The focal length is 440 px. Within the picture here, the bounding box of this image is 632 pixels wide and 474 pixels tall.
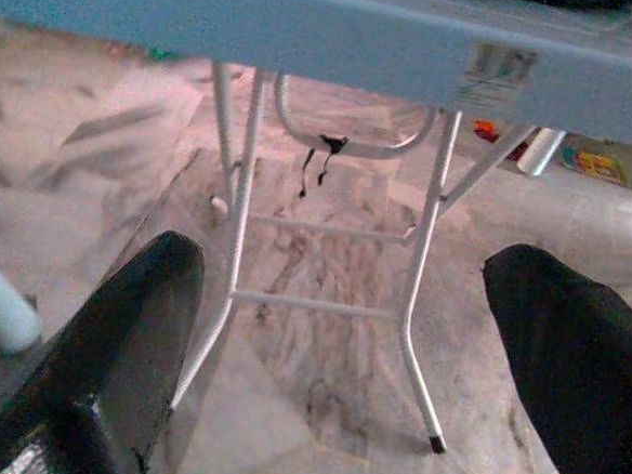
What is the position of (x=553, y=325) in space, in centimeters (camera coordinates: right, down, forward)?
(4.1, 1.5, 7.6)

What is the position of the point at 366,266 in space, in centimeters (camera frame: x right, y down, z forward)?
(12.6, 7.5, 110.5)

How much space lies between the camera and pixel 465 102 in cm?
21.6

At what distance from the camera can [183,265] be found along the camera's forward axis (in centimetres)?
8.5

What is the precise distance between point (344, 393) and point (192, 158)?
822 mm

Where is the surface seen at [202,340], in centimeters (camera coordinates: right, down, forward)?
(-20.8, 19.0, 80.5)

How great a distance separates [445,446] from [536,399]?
33.10 inches

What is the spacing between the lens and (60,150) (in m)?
1.25

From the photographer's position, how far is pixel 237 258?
2.605 feet

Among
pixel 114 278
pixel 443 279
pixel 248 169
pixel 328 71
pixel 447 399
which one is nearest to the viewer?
pixel 114 278

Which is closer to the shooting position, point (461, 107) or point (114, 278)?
point (114, 278)

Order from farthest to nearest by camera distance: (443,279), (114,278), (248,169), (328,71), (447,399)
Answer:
(443,279) > (447,399) > (248,169) > (328,71) > (114,278)

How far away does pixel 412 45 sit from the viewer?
198 mm

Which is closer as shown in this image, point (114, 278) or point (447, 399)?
point (114, 278)

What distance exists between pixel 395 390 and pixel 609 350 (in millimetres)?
885

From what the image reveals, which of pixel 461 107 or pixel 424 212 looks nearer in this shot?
pixel 461 107

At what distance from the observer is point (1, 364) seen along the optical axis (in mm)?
811

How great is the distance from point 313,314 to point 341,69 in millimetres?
814

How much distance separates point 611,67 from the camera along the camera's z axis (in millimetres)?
200

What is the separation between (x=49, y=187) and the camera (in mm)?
1135

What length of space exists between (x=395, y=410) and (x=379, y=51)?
2.611ft

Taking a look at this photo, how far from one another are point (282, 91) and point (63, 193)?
73.5 cm

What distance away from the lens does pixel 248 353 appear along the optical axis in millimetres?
896
